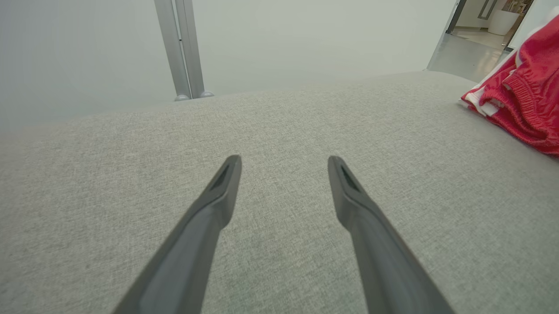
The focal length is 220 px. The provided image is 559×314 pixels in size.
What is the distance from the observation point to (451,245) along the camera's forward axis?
150 millimetres

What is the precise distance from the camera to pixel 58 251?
124 mm

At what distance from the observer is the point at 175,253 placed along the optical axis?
6.0 centimetres

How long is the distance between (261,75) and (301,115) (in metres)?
0.428

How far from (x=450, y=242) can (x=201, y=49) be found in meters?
0.596

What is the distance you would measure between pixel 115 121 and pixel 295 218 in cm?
23.6

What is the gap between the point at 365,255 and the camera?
0.067 meters

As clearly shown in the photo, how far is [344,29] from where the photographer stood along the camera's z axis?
666mm

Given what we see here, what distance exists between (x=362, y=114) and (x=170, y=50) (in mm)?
478

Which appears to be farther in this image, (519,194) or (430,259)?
(519,194)

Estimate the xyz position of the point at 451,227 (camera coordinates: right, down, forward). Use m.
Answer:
(0.129, 0.053, 0.160)

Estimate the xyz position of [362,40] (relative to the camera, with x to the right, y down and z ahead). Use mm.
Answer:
(284, -398, 719)

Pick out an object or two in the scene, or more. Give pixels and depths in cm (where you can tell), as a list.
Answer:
- garment (527, 100)
- doorway (486, 25)
- metal post (192, 48): 52.0 cm

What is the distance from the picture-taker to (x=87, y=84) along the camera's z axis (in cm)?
47.1

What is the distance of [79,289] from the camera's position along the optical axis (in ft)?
0.364

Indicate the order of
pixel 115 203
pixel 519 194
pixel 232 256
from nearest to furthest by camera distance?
pixel 232 256 → pixel 115 203 → pixel 519 194

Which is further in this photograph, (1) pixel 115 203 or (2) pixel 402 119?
(2) pixel 402 119

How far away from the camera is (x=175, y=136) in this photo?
0.717 feet
